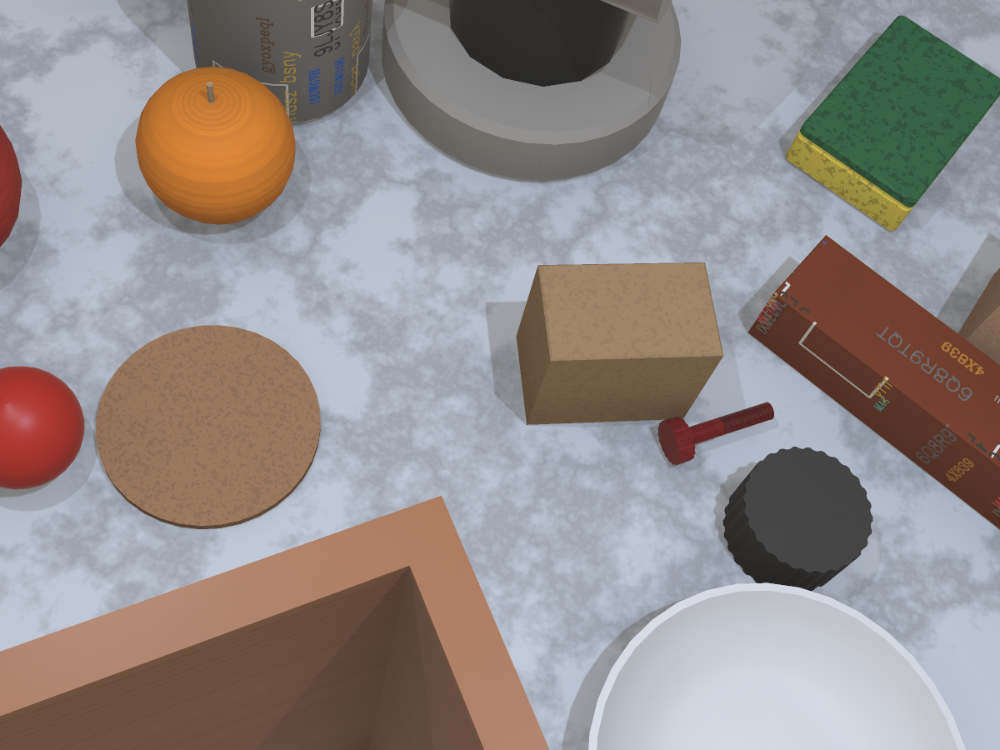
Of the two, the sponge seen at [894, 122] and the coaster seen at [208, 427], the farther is the sponge.
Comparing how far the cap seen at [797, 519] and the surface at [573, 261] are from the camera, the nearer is the cap seen at [797, 519].
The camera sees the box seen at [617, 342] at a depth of 474 mm.
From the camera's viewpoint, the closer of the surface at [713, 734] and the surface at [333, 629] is the surface at [333, 629].
